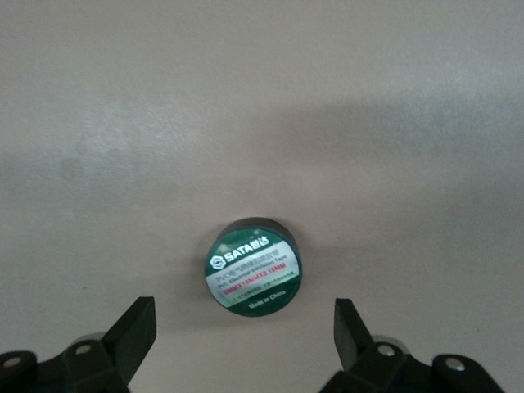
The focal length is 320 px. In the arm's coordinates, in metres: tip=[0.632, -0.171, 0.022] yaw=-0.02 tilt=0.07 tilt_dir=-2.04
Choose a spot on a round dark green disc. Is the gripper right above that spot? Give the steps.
Round dark green disc: at (251, 264)
Where the gripper would land: (245, 313)
Gap right in the image ~ 0.004 m
Gap up in the image ~ 0.028 m
Image right, in the arm's axes = (cos(yaw), sin(yaw)) = (cos(-0.02), sin(-0.02)) = (1.000, -0.020)
Image up, in the arm's axes = (-sin(yaw), cos(yaw)) = (0.020, 1.000)
Move = gap right * image right + gap up * image up = 0.004 * (1.000, -0.020) + 0.028 * (0.020, 1.000) = (0.005, 0.028) m
Target = tip + move = (0.632, -0.171) + (0.005, 0.028) = (0.637, -0.143) m
Distance to move = sqrt(0.005**2 + 0.028**2) = 0.028 m
Lined up (within 0.02 m)? 0.028 >= 0.02, so no
